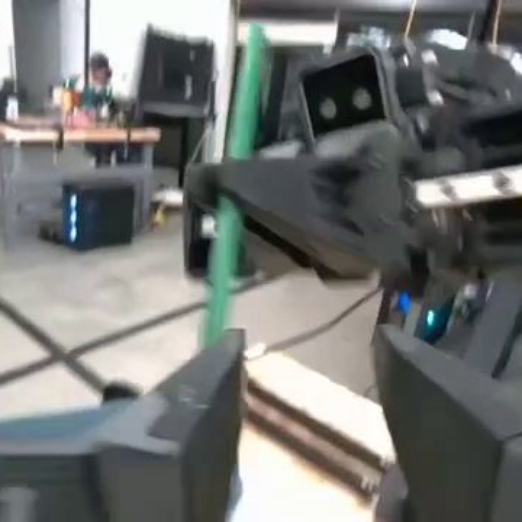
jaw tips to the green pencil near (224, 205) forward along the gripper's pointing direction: 60 millimetres
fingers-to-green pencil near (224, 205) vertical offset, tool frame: 20 millimetres up
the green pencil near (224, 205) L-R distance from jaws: 24 millimetres left
